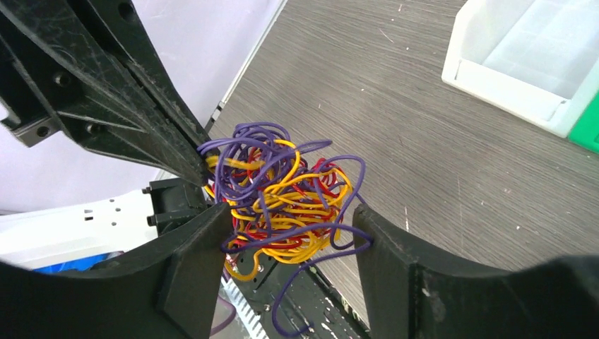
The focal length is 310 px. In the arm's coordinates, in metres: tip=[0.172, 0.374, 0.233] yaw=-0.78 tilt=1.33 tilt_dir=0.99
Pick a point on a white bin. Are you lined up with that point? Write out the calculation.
White bin: at (523, 56)
Going straight down, the gripper lands at: (289, 210)
Gap right in the image ≈ 0.124 m
Gap up in the image ≈ 0.178 m
Image right, in the arm's axes = (cos(yaw), sin(yaw)) = (cos(-0.78), sin(-0.78)) = (0.711, -0.703)
Image up, in the arm's axes = (-sin(yaw), cos(yaw)) = (0.703, 0.711)
Move = gap right × image right + gap up × image up = 0.124 × (0.711, -0.703) + 0.178 × (0.703, 0.711) = (0.213, 0.039) m
Target = tip + move = (0.172, 0.374) + (0.213, 0.039) = (0.385, 0.413) m
Distance to move = √(0.213² + 0.039²) = 0.217 m
Lined up (within 0.02 m)? 0.217 ≥ 0.02, so no
